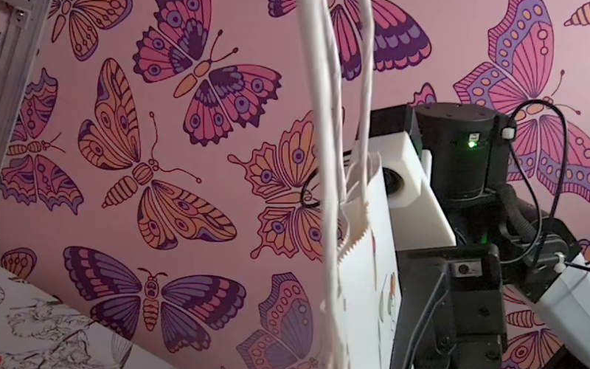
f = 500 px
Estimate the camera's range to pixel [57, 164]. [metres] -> 0.846 metres.
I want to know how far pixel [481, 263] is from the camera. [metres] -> 0.286 metres.
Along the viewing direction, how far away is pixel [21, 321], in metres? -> 0.737 metres.
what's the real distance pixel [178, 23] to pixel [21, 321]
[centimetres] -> 46.8 centimetres.
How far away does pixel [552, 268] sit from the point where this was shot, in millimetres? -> 399 millimetres.
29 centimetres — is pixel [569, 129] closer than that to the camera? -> No.
